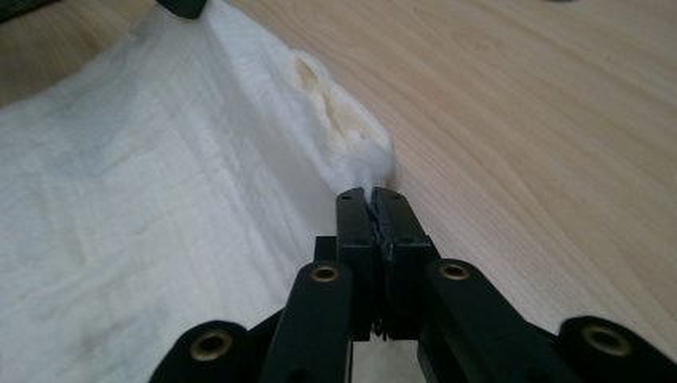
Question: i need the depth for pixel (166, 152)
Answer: roughly 7.8 inches

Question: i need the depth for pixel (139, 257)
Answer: roughly 6.5 inches

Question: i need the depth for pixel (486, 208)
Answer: roughly 6.7 inches

